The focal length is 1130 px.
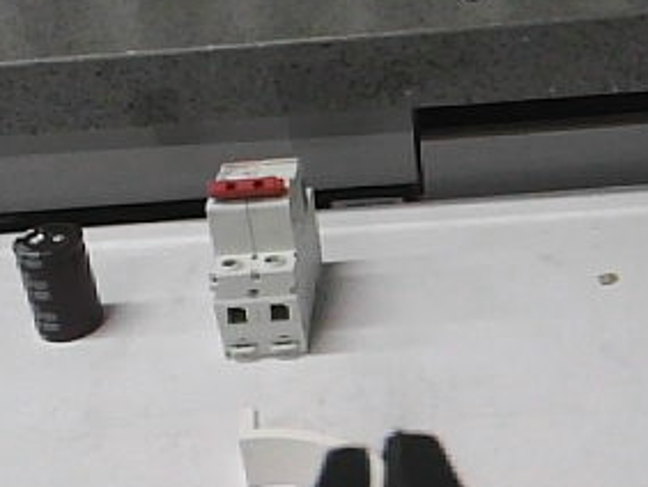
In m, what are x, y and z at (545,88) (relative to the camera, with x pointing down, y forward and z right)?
(-0.075, 0.542, 0.107)

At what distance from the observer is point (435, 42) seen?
536 millimetres

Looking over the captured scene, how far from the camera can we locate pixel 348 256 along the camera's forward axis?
1.812ft

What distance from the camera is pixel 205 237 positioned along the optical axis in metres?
0.588

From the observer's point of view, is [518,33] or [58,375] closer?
[58,375]

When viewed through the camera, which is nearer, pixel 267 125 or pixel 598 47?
pixel 598 47

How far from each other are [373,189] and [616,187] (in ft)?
0.417

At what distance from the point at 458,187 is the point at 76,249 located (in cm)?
20.2

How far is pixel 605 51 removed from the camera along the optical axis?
0.531 metres

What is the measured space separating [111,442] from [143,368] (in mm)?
50

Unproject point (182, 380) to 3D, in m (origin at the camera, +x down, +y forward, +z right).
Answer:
(0.057, 0.477, -0.059)

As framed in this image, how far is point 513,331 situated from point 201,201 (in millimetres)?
201

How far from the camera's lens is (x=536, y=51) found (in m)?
0.534

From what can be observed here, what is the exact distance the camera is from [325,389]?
459 mm

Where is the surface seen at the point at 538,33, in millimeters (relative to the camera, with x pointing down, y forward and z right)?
(-99, 529, 102)

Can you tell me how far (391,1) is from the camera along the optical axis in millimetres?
584

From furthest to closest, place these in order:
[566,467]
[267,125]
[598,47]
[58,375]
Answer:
[267,125] → [598,47] → [58,375] → [566,467]

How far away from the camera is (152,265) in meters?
0.571

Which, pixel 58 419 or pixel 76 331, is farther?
pixel 76 331

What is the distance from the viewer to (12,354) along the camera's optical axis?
0.513 meters

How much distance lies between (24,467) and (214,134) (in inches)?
8.00

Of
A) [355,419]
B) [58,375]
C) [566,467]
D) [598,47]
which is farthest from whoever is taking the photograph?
[598,47]

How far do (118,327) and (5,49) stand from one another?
0.165 metres
